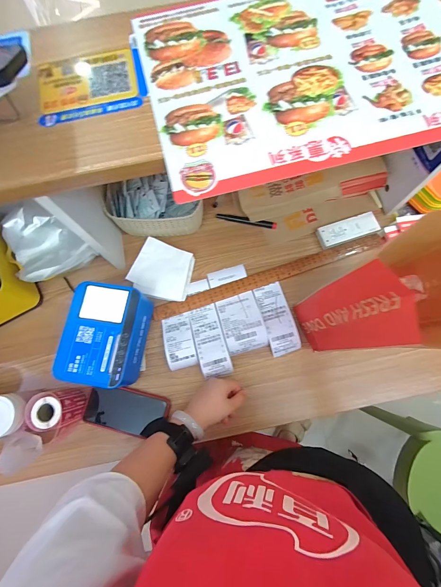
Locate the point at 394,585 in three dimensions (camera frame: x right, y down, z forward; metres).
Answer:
(0.125, 0.211, 0.196)

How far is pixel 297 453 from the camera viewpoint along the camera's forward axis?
1.436ft

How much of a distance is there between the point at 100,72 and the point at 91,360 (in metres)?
0.41

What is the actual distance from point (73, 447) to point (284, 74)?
679mm

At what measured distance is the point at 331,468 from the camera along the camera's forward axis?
42.4 centimetres

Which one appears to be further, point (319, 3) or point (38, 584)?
point (319, 3)

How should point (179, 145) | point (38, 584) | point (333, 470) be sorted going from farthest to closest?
point (333, 470)
point (179, 145)
point (38, 584)

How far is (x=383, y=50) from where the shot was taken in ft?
1.06

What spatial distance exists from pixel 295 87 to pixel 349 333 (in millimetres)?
332

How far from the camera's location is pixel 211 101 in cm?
31.4

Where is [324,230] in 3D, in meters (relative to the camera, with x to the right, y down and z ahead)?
(0.216, -0.131, 0.566)

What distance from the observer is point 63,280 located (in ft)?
2.00

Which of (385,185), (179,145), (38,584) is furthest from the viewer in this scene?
(385,185)

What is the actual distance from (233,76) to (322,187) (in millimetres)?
311

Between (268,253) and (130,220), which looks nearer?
(130,220)

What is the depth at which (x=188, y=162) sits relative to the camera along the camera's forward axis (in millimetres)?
295

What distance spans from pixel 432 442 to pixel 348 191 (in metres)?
0.71

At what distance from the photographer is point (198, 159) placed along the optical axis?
0.30 m

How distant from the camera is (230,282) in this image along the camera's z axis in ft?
1.87

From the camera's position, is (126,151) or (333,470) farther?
(333,470)

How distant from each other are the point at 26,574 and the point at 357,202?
736mm

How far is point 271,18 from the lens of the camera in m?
0.34

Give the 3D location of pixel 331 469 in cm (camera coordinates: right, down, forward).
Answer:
(17.2, 27.4, 42.3)
